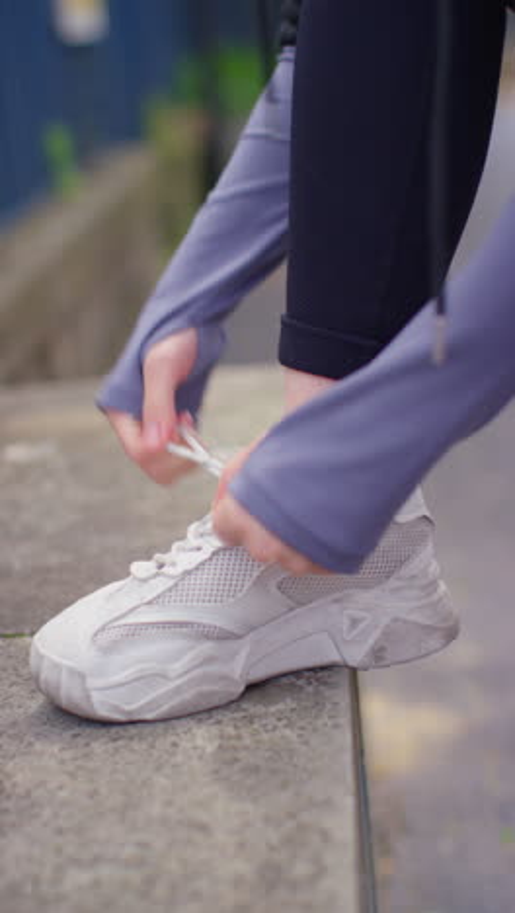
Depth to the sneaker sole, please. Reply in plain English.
Close to 1186 millimeters.
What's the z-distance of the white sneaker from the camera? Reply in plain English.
Roughly 1173 millimeters.
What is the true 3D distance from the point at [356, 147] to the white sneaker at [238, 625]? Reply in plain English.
320 millimeters
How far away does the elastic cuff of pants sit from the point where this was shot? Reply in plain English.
It's about 1117 millimeters away.
